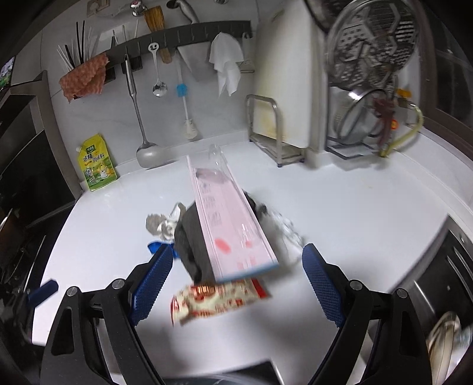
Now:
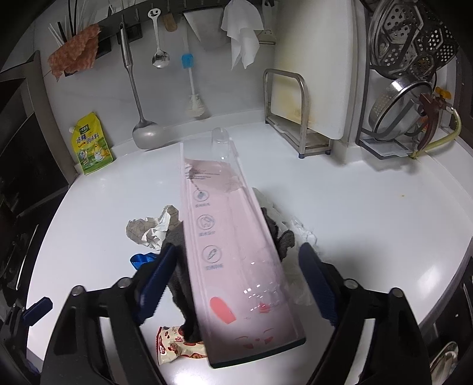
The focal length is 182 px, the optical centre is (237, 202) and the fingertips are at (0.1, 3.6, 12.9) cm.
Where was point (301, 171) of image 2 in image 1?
[280, 177]
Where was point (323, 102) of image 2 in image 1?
[292, 119]
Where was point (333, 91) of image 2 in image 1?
[299, 110]
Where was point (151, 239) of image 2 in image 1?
[164, 230]
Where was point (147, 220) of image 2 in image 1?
[160, 216]
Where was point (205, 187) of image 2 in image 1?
[207, 182]
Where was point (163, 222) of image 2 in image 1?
[175, 214]
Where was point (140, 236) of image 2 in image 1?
[155, 228]
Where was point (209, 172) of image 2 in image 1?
[208, 174]
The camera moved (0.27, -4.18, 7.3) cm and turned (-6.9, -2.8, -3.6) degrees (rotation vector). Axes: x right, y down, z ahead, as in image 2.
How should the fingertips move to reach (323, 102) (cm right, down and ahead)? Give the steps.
In image 1: (292, 119)
Lens distortion: too large to triangulate
Depth by eye ≈ 24.0 cm
Right of the camera ≈ 14.0 cm
Down from the camera ≈ -16.3 cm
From the fingertips = (right, down, depth) − fingertips = (14.0, -16.3, 24.0) − (0.1, 3.6, 12.9) = (13.9, -19.9, 11.1) cm
Between the fingers? no
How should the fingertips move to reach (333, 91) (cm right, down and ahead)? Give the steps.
In image 1: (299, 110)
Lens distortion: too large to triangulate
Depth by eye ≈ 21.1 cm
Right of the camera ≈ 14.7 cm
Down from the camera ≈ -16.9 cm
From the fingertips = (right, down, depth) − fingertips = (14.7, -16.9, 21.1) − (0.1, 3.6, 12.9) = (14.6, -20.5, 8.2) cm
Between the fingers? no
